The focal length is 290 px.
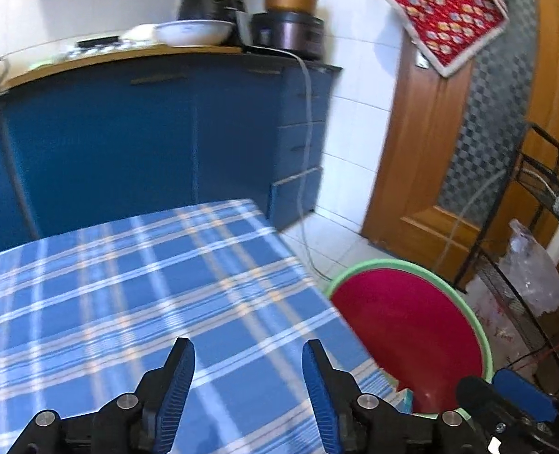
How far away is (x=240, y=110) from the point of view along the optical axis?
0.842 meters

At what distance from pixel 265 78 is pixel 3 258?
862mm

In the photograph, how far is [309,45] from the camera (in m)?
0.991

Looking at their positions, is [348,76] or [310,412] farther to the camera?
[348,76]

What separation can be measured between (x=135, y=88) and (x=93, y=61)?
5.44 inches

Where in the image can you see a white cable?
(309, 122)

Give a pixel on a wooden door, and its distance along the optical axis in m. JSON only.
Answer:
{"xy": [469, 138], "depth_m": 0.921}

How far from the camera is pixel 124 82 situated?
51.0cm

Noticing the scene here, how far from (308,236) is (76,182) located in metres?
1.047

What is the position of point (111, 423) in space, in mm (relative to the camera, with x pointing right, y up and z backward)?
(-44, -50, -53)

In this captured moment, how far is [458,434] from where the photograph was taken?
2.11 inches

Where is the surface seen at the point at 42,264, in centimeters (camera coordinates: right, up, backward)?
(-30.9, -3.8, -28.5)

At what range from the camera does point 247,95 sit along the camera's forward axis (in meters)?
0.835

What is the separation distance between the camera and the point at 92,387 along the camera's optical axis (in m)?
0.175

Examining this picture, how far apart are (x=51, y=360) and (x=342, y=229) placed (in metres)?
1.394

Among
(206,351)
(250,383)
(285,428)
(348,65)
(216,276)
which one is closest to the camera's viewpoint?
(285,428)

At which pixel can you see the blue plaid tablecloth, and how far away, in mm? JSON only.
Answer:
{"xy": [94, 316], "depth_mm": 237}

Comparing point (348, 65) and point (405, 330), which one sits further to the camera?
point (348, 65)

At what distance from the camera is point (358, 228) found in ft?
4.775

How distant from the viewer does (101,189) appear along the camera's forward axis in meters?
0.574
